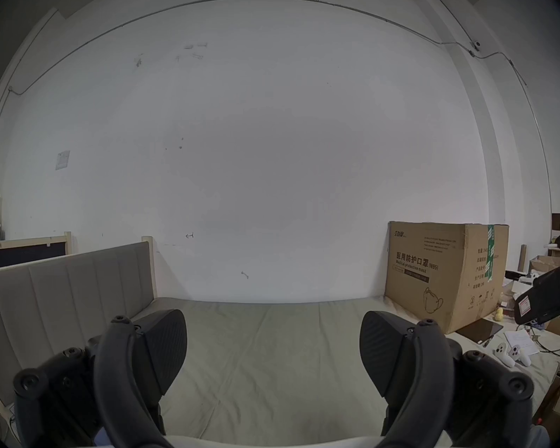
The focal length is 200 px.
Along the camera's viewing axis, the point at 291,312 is 99.3cm out.
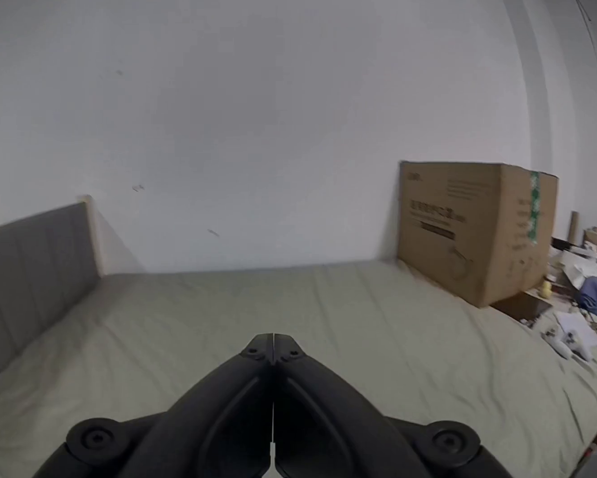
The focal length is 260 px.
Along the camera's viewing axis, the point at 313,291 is 93.1cm out.
